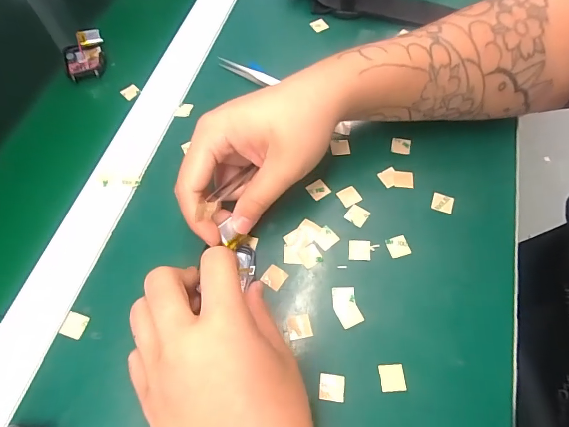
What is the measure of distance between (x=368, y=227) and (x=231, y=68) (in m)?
0.21

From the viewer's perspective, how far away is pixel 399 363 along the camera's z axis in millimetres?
249

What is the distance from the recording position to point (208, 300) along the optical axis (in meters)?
0.20

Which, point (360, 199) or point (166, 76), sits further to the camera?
point (166, 76)

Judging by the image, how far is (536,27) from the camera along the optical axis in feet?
0.91

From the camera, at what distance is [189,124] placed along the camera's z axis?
0.34m

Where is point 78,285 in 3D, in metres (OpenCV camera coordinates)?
(-0.148, 0.052, 0.275)

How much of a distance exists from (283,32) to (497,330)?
1.094 ft

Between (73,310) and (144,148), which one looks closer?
(73,310)

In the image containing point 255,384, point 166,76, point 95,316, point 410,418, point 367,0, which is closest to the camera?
point 255,384

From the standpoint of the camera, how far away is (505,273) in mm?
274

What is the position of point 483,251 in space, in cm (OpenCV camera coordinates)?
(14.6, 2.8, 28.1)

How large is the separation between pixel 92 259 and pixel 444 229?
26.5 centimetres

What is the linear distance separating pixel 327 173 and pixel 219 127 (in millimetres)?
112

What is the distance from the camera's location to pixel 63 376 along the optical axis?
0.25 meters

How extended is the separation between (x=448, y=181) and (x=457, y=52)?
0.10 metres

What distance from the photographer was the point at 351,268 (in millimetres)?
279

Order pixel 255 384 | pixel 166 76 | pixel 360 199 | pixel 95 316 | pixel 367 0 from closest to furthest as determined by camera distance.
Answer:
pixel 255 384, pixel 95 316, pixel 360 199, pixel 166 76, pixel 367 0

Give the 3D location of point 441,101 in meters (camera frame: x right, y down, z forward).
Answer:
(0.119, -0.085, 0.290)

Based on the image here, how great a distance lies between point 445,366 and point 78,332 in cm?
24.5

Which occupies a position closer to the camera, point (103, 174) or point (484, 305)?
point (484, 305)

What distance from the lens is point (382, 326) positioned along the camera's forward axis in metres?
0.26

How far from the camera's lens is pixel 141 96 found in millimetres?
363
